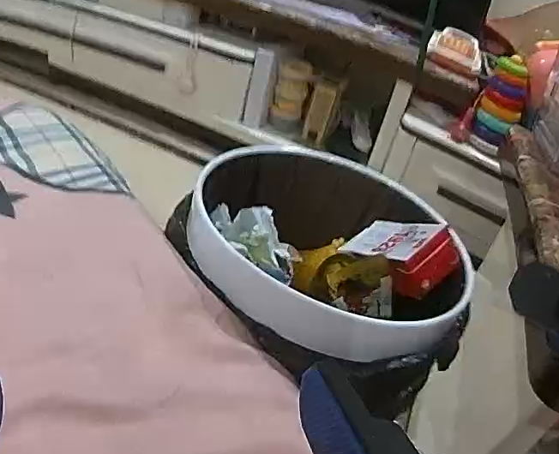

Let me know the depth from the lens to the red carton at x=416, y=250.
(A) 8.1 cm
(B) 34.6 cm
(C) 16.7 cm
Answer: (B) 34.6 cm
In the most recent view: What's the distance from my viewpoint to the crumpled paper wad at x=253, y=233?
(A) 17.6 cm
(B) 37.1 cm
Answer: (B) 37.1 cm
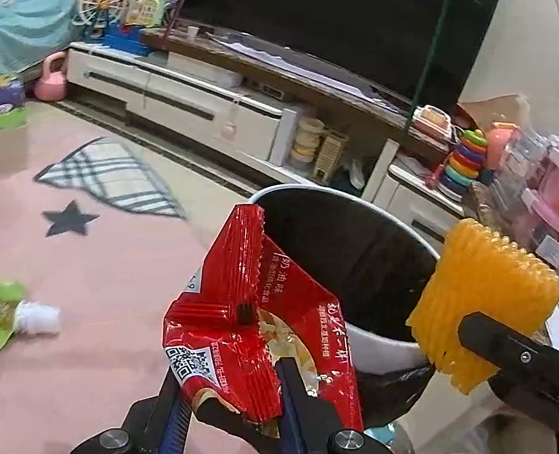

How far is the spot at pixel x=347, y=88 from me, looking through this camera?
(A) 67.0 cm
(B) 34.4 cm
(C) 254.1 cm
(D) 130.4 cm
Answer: (D) 130.4 cm
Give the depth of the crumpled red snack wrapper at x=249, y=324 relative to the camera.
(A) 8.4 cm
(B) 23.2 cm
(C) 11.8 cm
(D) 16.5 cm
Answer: (C) 11.8 cm
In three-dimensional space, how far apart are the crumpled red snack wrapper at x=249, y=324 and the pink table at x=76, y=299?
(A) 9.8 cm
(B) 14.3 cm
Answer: (B) 14.3 cm
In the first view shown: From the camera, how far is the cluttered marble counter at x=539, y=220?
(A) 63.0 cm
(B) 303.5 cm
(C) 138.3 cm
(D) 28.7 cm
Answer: (A) 63.0 cm
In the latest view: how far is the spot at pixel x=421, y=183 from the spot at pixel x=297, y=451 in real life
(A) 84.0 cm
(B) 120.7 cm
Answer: (B) 120.7 cm
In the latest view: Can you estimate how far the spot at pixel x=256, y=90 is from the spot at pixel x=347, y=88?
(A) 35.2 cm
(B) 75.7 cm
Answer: (A) 35.2 cm
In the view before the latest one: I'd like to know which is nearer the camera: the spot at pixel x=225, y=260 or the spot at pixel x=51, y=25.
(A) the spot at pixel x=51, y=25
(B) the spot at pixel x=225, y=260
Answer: (B) the spot at pixel x=225, y=260
